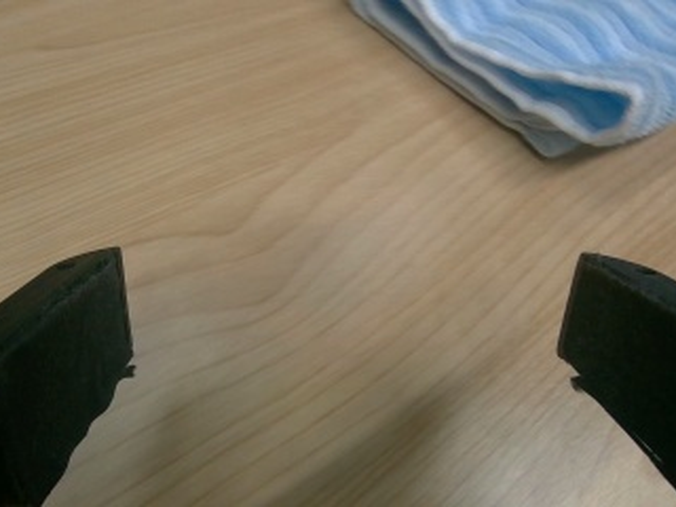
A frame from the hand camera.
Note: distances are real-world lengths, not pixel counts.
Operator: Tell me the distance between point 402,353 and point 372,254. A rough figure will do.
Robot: 0.03 m
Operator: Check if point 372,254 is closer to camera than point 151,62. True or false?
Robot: true
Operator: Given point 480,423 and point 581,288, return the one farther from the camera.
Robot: point 480,423
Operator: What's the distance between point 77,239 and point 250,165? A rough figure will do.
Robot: 0.06 m
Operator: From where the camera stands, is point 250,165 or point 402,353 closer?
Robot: point 402,353
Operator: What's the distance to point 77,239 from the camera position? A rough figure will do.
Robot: 0.13 m
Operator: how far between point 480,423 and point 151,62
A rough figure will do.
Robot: 0.17 m
